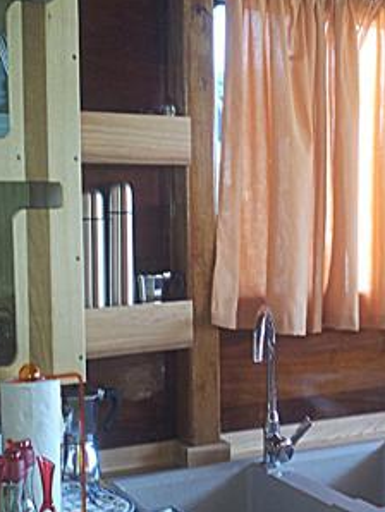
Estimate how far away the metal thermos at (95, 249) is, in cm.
185.3
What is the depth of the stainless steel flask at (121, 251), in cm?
189.8
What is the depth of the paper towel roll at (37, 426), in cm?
137.4
